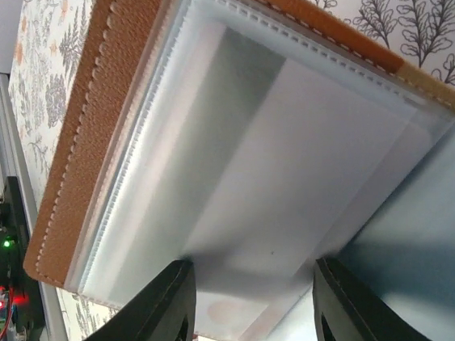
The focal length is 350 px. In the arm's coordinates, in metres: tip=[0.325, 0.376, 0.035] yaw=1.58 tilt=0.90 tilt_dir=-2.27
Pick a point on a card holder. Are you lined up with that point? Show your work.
Card holder: at (251, 126)
Spot straight below the gripper: (259, 279)
Gap right in the picture ≈ 0.019 m (as if seen from straight overhead; perspective puts the point's pixel left of the landing spot)
Gap up in the picture ≈ 0.038 m
Picture right, in the arm's axes = (cos(yaw), sin(yaw)) = (cos(1.58), sin(1.58)) = (-0.009, 1.000)
Picture up, in the arm's axes = (-sin(yaw), cos(yaw)) = (-1.000, -0.009)
Move = gap right × picture right + gap up × picture up = 0.019 × (-0.009, 1.000) + 0.038 × (-1.000, -0.009) = (-0.038, 0.019) m
Goal = tip + move = (0.325, 0.376) + (-0.038, 0.019) = (0.287, 0.395) m
Distance to move = √((-0.038)² + 0.019²) = 0.042 m
Lined up (within 0.02 m)? 0.042 ≥ 0.02, so no
